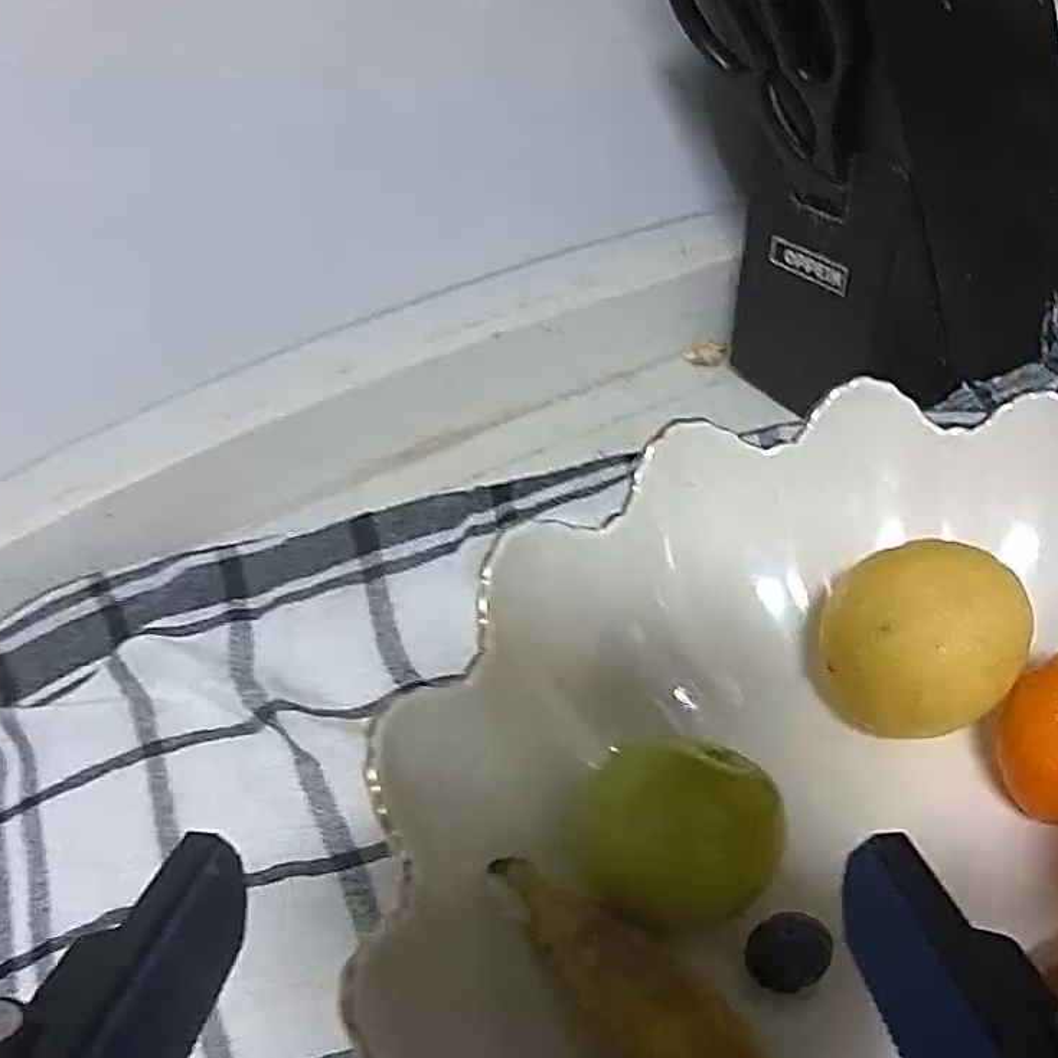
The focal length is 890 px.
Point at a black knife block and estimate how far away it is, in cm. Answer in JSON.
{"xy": [901, 134], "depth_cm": 25.3}
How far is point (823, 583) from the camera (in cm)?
26.1
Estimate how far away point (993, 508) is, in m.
0.252
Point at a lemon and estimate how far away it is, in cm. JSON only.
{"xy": [926, 639], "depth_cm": 21.0}
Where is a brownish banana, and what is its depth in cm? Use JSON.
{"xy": [670, 1042], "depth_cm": 16.7}
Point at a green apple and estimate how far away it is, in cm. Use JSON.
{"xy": [678, 833], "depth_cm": 19.4}
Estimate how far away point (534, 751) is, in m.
0.221
